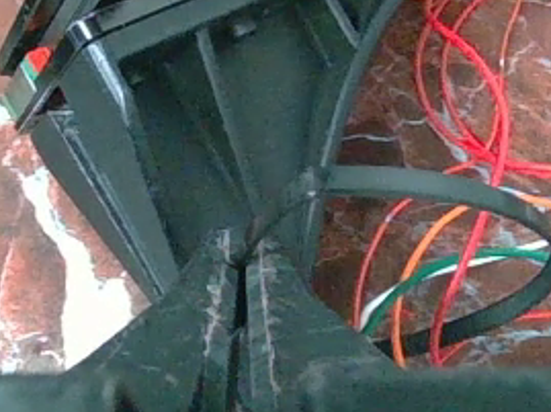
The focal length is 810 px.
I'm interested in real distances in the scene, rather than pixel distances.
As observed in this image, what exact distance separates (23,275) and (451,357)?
0.124m

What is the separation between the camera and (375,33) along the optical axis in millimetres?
175

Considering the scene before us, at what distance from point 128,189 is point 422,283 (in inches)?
3.96

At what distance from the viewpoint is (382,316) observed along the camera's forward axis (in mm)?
222

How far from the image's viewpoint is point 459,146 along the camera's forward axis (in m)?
0.235

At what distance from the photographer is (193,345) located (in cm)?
9.0

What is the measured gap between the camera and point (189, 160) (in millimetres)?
161

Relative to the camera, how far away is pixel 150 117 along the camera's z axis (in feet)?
0.517

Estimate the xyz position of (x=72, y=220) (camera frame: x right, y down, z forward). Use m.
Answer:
(-0.061, 0.004, 0.242)

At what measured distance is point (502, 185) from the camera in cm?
23.1

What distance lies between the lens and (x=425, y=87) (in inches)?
9.59

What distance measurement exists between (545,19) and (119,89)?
157 mm

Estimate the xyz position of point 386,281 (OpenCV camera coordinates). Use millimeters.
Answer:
(30, 21, 225)

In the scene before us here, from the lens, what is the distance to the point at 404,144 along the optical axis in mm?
238

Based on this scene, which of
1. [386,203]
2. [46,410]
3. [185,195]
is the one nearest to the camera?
[46,410]

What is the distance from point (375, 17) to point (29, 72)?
0.250 ft

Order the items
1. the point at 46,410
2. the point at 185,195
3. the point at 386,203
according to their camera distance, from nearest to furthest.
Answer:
the point at 46,410, the point at 185,195, the point at 386,203

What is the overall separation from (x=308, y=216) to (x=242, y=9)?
4.5 centimetres

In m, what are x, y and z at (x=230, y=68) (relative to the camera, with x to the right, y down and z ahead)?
(-0.009, -0.029, 0.167)

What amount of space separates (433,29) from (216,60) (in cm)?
10.9

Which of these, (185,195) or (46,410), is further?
(185,195)
